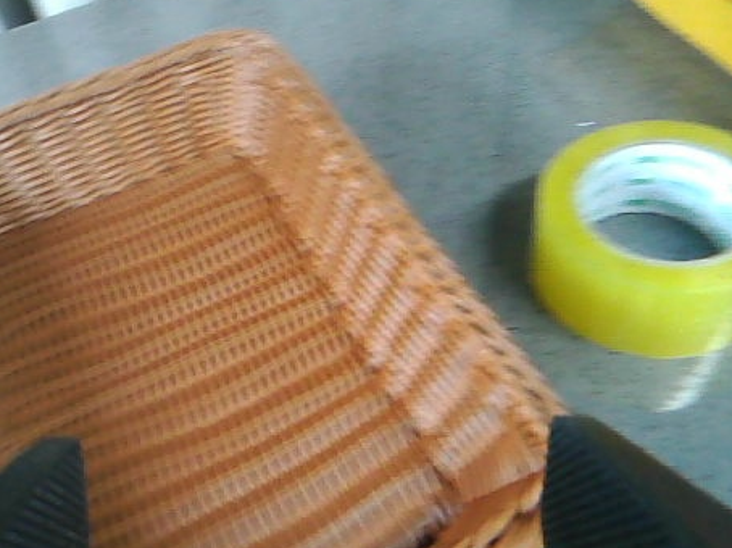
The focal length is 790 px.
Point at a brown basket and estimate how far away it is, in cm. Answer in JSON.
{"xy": [160, 263], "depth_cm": 41.5}
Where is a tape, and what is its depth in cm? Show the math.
Position in the image: (690, 173)
Edge pixels: (643, 355), (689, 124)
Span in pixels = sqrt((689 - 643)^2 + (355 - 124)^2) = 236 px
Actual span ≈ 11.7 cm
Distance = focal length * actual span / span in pixels = 790 * 11.7 / 236 = 39.2 cm
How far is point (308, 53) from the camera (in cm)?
54.2
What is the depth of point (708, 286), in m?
0.328
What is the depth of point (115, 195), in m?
0.455
